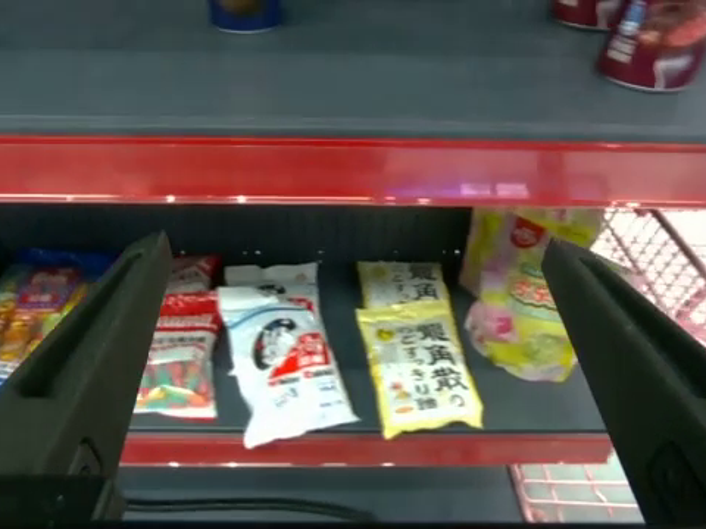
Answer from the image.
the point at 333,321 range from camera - 26.7 in
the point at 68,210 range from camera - 26.1 in
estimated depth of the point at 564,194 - 11.9 in
